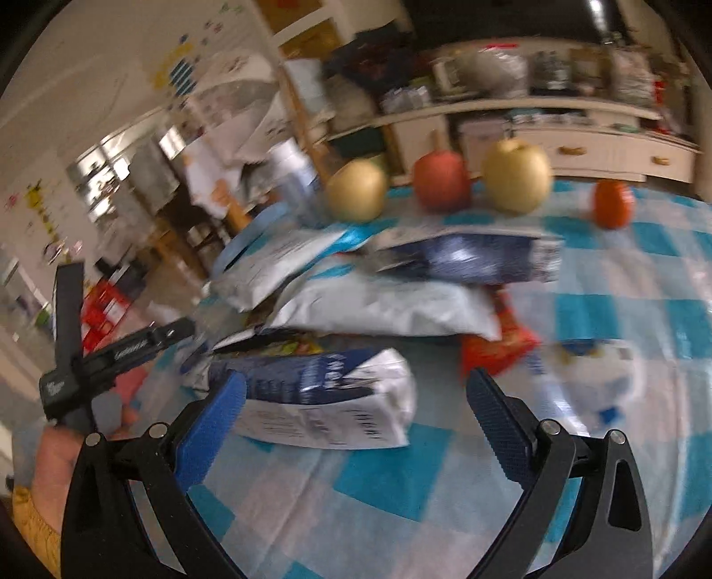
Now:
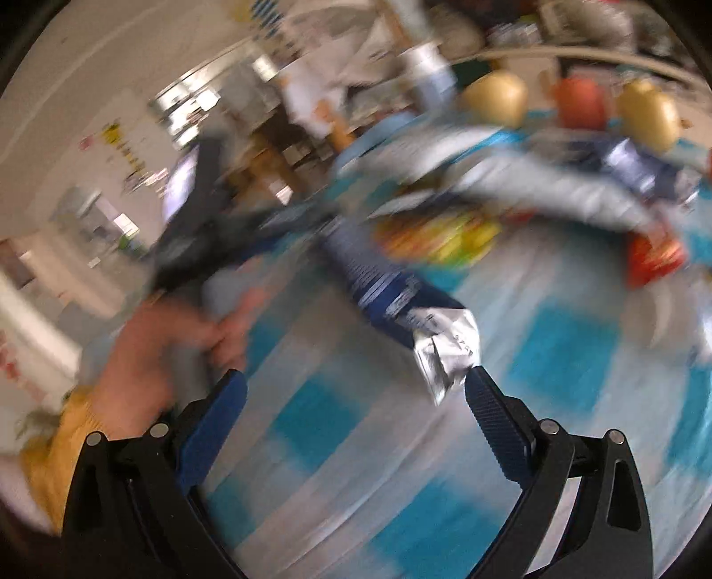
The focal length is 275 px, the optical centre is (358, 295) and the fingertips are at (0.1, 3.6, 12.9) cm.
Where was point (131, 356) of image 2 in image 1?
[52, 465]
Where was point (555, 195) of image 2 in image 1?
[367, 320]
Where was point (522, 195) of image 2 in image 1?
[334, 325]
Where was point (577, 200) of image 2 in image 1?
[393, 319]
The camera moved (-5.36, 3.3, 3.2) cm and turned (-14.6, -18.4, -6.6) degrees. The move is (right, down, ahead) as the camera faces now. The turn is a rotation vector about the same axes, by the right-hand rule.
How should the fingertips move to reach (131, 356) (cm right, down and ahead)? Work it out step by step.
Same point in image 1: (52, 465)
Lens distortion: too large to triangulate
Estimated depth ~ 12.8 cm
Right of the camera ~ -14.5 cm
Down from the camera ~ 3.9 cm
From the fingertips = (right, down, depth) - fingertips = (-14.5, 3.9, 12.8) - (0.1, 3.6, 12.9) = (-14.6, 0.3, -0.1) cm
Between the fingers? no
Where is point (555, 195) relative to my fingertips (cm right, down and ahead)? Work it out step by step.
Same point in image 1: (367, 320)
Lens distortion: too large to triangulate
Estimated depth ~ 11.6 cm
Right of the camera ~ 11.0 cm
Down from the camera ~ -5.5 cm
From the fingertips = (right, down, depth) - fingertips = (11.0, -5.5, 11.6) - (0.1, 3.6, 12.9) = (10.9, -9.1, -1.3) cm
Between the fingers? no
